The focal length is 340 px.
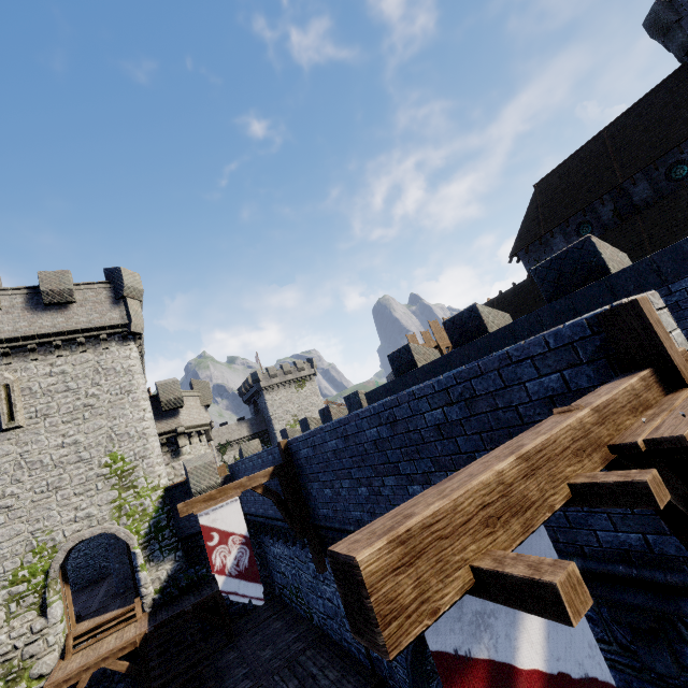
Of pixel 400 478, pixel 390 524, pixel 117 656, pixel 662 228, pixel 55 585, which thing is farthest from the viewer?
pixel 662 228

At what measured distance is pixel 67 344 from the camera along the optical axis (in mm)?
18266

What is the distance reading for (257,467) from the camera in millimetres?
14367

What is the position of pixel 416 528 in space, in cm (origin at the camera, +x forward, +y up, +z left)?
(136, -73, -29)

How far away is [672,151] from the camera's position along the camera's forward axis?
889 inches

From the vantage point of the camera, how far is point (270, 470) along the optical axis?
34.9ft

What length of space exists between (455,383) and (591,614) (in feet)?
11.1

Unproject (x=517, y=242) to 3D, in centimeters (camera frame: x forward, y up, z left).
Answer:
(3195, 944, -1613)

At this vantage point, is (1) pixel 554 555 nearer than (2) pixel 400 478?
Yes

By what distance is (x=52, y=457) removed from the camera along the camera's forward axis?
16.4m

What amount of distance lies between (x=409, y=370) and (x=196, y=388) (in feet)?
64.7

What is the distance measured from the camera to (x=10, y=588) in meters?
14.3

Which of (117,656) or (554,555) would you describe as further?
(117,656)

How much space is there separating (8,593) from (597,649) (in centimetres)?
2134

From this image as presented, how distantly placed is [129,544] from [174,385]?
9.71 meters

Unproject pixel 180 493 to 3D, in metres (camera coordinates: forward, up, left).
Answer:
(17.84, -7.78, 8.50)

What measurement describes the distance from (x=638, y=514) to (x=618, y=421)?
1.90 m

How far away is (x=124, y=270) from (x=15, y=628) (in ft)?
55.7

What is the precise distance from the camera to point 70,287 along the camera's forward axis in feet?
60.6

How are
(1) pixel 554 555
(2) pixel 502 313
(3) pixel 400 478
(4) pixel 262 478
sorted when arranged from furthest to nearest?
(4) pixel 262 478 → (2) pixel 502 313 → (3) pixel 400 478 → (1) pixel 554 555

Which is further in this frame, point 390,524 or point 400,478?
point 400,478

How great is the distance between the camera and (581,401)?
8.32 ft

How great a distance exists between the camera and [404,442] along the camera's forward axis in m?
6.19
